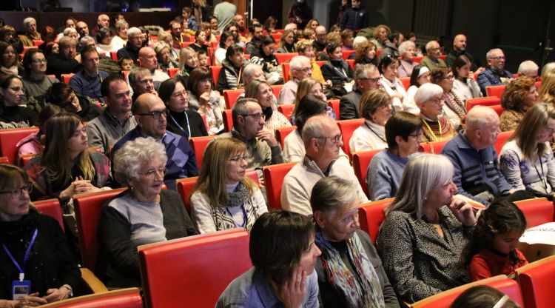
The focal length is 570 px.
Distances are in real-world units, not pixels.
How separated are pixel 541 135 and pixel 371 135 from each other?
1.15m

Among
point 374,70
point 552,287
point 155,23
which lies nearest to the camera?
point 552,287

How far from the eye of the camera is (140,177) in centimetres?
264

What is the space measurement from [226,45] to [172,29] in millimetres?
1638

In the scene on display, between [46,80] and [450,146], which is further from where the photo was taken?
[46,80]

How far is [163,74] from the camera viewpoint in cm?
628

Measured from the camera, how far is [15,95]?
470 centimetres

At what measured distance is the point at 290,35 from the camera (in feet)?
30.5

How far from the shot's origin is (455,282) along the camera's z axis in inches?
97.7

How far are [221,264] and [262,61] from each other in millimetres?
5545

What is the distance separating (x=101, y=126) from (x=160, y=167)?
1.53 metres

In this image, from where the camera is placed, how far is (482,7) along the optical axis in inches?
400

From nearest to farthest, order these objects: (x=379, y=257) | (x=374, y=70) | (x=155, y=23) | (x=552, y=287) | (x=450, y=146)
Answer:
(x=552, y=287) < (x=379, y=257) < (x=450, y=146) < (x=374, y=70) < (x=155, y=23)

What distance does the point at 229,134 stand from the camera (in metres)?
3.88

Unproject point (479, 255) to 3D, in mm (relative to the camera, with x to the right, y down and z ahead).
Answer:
(876, 437, 2449)

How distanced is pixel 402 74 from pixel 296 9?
5.97m

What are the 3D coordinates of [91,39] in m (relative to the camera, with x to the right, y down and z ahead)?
(-2.46, -1.51, 7.47)

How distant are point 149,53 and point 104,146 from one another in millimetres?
2378

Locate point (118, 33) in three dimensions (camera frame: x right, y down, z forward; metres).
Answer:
(-2.66, -2.01, 9.47)

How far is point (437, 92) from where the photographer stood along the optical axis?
4.45 metres

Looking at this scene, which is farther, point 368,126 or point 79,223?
point 368,126

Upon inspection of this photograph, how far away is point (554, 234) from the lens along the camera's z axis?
2.69m
